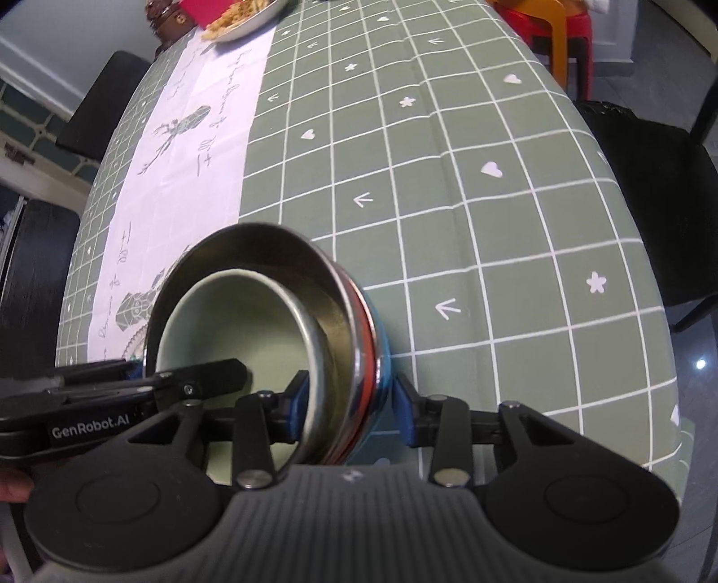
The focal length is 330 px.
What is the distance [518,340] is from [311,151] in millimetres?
238

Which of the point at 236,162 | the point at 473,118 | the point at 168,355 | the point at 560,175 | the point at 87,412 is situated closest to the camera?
the point at 87,412

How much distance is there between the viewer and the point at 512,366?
181 millimetres

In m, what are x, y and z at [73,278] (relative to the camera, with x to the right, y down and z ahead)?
(-0.520, -0.044, 0.462)

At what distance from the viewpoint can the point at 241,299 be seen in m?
0.153

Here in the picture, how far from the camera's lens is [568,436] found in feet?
0.214

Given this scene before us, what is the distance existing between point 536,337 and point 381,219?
0.444ft

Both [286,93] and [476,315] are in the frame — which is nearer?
[476,315]

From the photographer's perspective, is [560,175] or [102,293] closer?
[560,175]

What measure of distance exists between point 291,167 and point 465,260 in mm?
183

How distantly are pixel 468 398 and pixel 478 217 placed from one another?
11.9cm

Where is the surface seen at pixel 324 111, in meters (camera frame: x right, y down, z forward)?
(-0.030, -0.191, 0.299)

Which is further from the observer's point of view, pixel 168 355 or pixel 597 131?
pixel 597 131

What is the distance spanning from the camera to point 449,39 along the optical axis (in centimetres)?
26.7

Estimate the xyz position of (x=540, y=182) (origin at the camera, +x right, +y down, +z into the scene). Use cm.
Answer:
(13.0, -8.3, 19.9)

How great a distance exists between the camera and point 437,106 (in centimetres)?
24.8

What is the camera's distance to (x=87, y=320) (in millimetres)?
393

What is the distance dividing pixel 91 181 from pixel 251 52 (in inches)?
72.16

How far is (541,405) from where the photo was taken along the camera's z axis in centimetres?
16.8

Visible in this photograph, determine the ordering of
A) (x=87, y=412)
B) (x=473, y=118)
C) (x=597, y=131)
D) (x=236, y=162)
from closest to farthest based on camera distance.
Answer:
(x=87, y=412) < (x=473, y=118) < (x=236, y=162) < (x=597, y=131)

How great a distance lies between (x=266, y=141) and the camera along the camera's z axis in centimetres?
32.0

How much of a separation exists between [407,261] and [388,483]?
0.599 ft

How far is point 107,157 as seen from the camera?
1.831 ft
